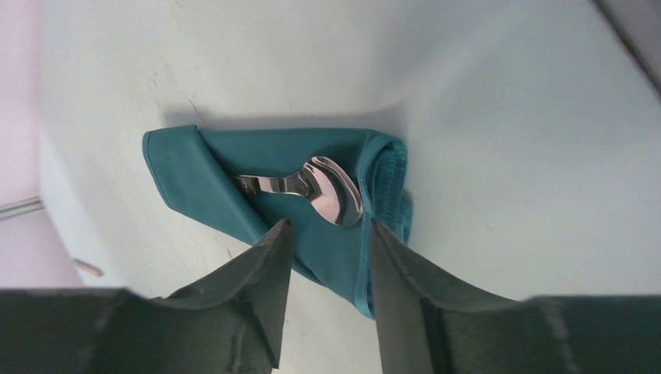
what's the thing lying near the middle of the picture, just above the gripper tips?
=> it's a metal spoon.
I want the one farther from the camera, the teal case located at (187, 167) or the spoon located at (330, 195).
=> The teal case.
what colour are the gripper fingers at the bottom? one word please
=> black
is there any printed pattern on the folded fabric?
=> no, the fabric looks plain with no printed pattern.
I want to know how far the spot at pixel (349, 33) is from the camera. (Unit: m)
=> 0.180m.
